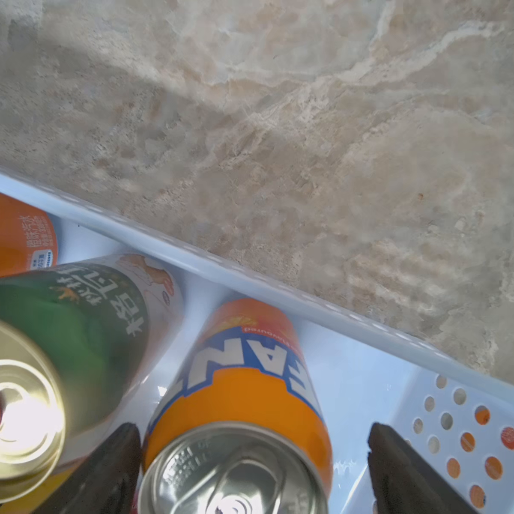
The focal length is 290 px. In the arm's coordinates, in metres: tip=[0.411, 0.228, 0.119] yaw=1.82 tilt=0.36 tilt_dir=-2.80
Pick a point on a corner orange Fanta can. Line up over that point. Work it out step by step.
Corner orange Fanta can: at (236, 445)
Where the gripper would land: (256, 435)
Error right in the image ≈ -0.004 m
Error up in the image ≈ 0.007 m (measured in the arm's xy plane; from this camera angle, the point appears below the landing spot)
Image right, in the arm's axes = (cos(yaw), sin(yaw)) = (cos(1.82), sin(1.82)) = (-0.247, 0.969)
Image up, in the arm's axes = (-sin(yaw), cos(yaw)) = (-0.969, -0.247)
Move = error right × image right + error up × image up = -0.004 × (-0.247, 0.969) + 0.007 × (-0.969, -0.247) = (-0.006, -0.006) m
New position = tip + move = (0.411, 0.228) + (-0.006, -0.006) = (0.405, 0.222) m
Length of the move = √((-0.006)² + (-0.006)²) = 0.008 m
Lined up to begin with (within 0.02 m)? 0.008 < 0.02, so yes
